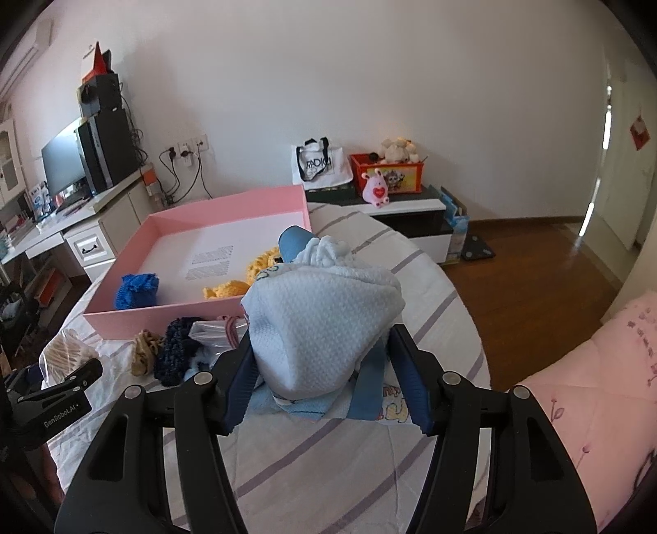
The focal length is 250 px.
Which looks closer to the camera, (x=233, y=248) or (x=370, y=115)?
(x=233, y=248)

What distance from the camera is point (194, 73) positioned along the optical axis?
863 millimetres

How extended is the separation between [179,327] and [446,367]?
226mm

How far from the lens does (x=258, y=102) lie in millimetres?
1027

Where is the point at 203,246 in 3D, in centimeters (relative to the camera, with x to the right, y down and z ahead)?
(-18.9, -2.7, 35.2)

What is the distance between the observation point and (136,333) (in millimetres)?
212

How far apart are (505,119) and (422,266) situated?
162.7cm

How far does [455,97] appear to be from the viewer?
1059 millimetres

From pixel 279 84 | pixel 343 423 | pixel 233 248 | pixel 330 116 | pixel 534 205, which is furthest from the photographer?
pixel 534 205

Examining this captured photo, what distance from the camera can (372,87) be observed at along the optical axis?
3.390 feet

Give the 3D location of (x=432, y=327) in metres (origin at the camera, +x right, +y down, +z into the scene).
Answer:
(0.096, 0.058, 0.212)

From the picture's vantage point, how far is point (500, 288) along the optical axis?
1.172 m

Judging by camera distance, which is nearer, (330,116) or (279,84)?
(279,84)

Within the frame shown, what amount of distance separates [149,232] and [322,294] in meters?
0.422

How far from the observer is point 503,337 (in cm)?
93.5

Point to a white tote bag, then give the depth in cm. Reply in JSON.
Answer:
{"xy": [320, 164], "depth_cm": 112.6}

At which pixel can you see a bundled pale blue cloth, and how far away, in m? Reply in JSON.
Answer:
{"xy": [325, 325], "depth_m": 0.086}

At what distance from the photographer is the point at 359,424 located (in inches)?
5.91

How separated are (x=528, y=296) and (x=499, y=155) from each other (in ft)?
3.012
